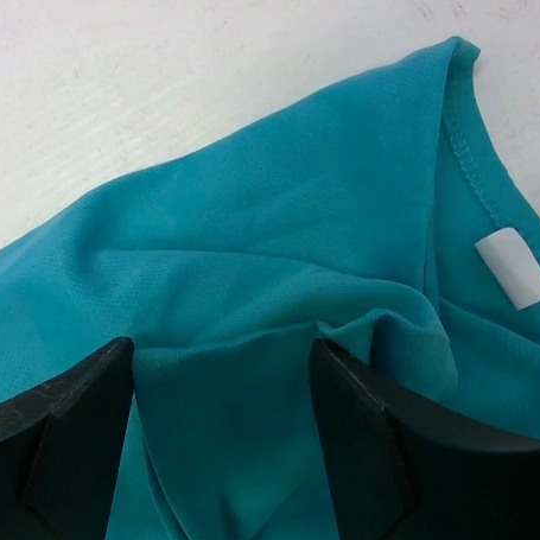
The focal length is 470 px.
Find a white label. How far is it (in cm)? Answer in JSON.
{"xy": [512, 267], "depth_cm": 15.3}
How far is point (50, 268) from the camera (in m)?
0.170
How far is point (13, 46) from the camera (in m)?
0.225
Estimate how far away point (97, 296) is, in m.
0.165
